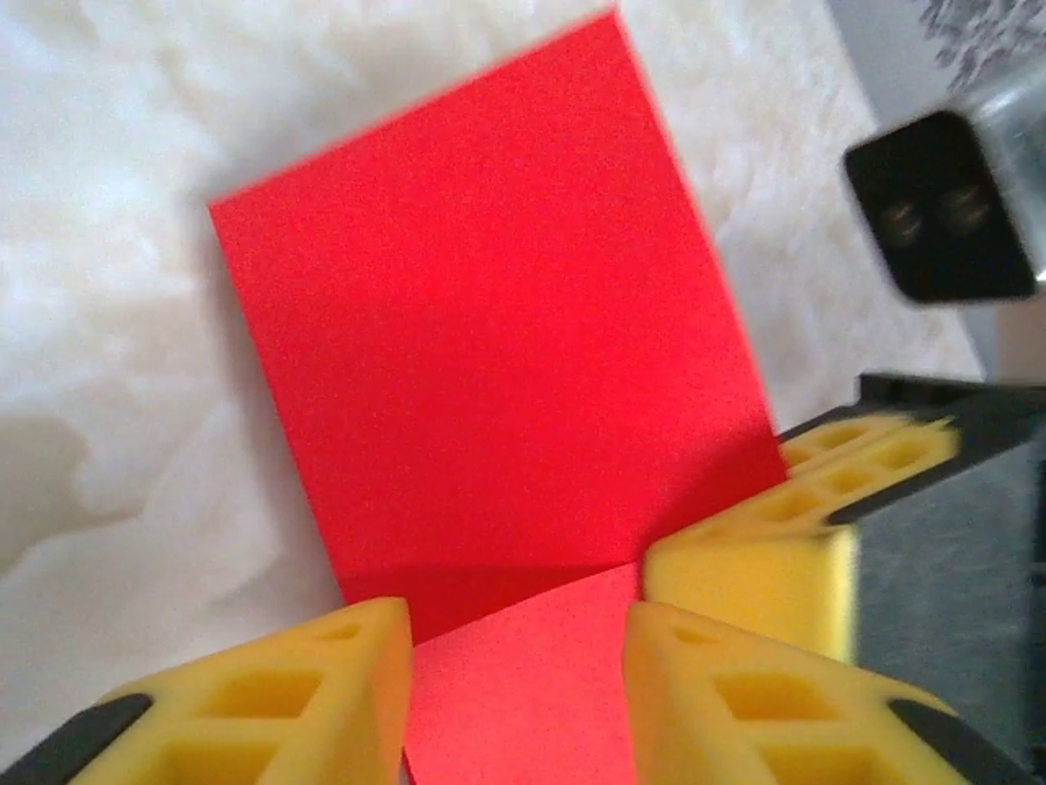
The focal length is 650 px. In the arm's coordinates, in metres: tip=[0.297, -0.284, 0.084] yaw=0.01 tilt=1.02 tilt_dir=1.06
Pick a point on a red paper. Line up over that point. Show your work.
Red paper: pixel (487, 309)
Spot straight below the gripper: (320, 636)
Gap right in the image ≈ 0.004 m
Gap up in the image ≈ 0.062 m
Image right, in the arm's axes = (cos(yaw), sin(yaw)) = (cos(0.01), sin(0.01)) = (1.000, 0.010)
Image up, in the arm's axes = (-sin(yaw), cos(yaw)) = (-0.010, 1.000)
Move = gap right × image right + gap up × image up = 0.004 × (1.000, 0.010) + 0.062 × (-0.010, 1.000) = (0.003, 0.062) m
New position = tip + move = (0.297, -0.284) + (0.003, 0.062) = (0.300, -0.222) m
Distance to move = √(0.003² + 0.062²) = 0.062 m
Lined up to begin with (within 0.02 m)? 0.062 ≥ 0.02, so no
